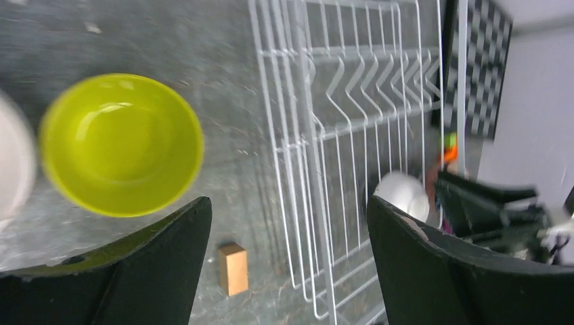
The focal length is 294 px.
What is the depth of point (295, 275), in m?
0.421
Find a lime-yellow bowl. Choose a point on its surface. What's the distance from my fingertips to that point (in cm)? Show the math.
Where the fingertips would meet: pixel (287, 200), depth ≈ 14.9 cm
Lime-yellow bowl: pixel (122, 142), depth ≈ 26.3 cm
Forward = object depth - fingertip depth = 26.3 - 14.9 = 11.4 cm
Right of the fingertips ≈ -15.0 cm
Down from the fingertips ≈ -3.8 cm
Total distance = √(forward² + right² + down²) = √(11.4² + (-15.0)² + (-3.8)²) = 19.2 cm
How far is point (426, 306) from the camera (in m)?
0.083
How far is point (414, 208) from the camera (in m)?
0.454
